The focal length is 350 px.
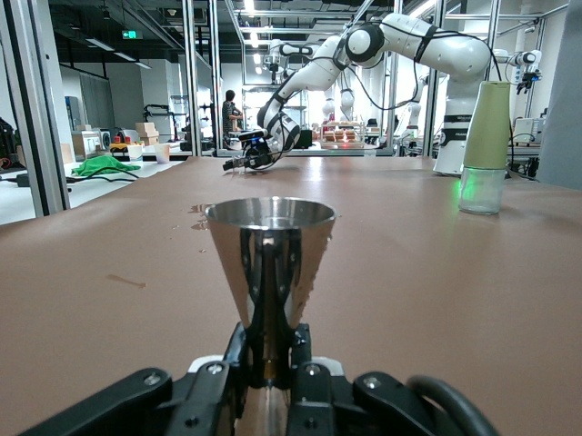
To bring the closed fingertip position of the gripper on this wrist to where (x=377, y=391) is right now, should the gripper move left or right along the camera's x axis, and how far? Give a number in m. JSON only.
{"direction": "right", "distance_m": 0.036}

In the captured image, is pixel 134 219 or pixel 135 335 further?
pixel 134 219

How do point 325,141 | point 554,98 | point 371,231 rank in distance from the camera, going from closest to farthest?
1. point 371,231
2. point 554,98
3. point 325,141

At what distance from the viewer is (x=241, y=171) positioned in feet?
4.08

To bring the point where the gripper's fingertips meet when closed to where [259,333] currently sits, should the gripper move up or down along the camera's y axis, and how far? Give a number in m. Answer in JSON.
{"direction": "up", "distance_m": 0.022}

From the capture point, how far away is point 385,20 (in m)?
1.10

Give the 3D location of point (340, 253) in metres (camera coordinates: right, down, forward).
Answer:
(0.060, 0.041, 0.454)

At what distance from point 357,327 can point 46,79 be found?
601 millimetres

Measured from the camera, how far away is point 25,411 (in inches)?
8.05

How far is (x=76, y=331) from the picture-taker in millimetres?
282

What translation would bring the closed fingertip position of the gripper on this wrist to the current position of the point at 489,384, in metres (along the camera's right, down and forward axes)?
(0.136, 0.042, 0.060)

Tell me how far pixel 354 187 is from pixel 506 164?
14.76 inches

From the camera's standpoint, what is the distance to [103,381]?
22.8 centimetres

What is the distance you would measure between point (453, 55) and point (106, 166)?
1.21 m

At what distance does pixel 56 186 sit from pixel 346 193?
585 mm

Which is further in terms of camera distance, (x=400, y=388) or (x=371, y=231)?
(x=371, y=231)

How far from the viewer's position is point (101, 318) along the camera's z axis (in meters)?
0.30

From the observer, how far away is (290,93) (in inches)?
51.50

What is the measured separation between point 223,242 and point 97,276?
1.097 feet

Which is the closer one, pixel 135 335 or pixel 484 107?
pixel 135 335

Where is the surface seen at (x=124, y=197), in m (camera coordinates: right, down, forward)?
(-0.392, -0.056, 0.809)

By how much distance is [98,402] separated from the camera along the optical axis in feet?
0.32

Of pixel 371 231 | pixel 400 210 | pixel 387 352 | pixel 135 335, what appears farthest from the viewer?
pixel 400 210

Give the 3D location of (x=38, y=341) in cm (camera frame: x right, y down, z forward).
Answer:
(-19.8, 9.3, 27.1)

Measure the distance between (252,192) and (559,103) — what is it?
37.51 inches

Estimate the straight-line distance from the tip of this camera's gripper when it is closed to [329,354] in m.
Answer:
0.10

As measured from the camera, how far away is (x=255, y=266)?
114mm
